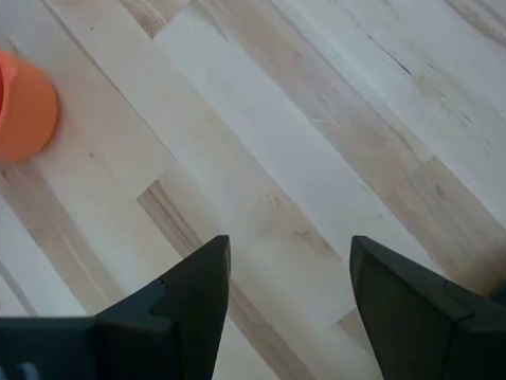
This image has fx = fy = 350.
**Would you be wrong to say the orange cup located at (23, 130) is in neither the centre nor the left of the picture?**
yes

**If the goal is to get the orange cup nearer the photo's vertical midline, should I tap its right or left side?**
left

